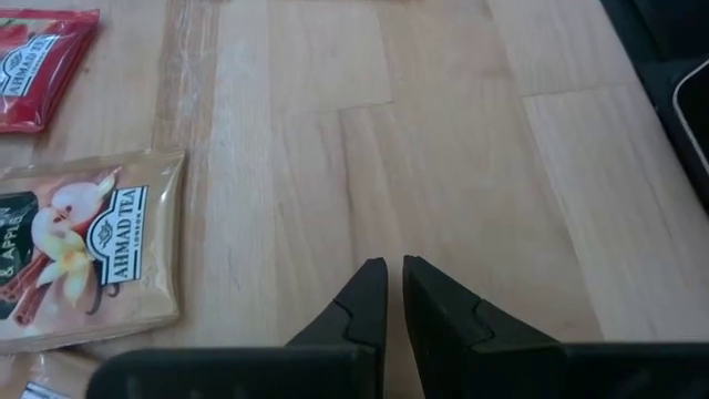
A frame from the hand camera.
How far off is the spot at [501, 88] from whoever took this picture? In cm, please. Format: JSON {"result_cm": 13.4}
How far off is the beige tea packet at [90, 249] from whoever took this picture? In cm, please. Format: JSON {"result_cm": 11.5}
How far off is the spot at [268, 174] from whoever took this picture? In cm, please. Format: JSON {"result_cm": 12.7}
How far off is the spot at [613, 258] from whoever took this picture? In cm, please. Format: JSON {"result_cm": 10.9}
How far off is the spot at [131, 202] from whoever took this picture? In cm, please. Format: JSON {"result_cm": 12.2}
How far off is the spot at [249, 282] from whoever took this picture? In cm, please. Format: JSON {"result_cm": 11.4}
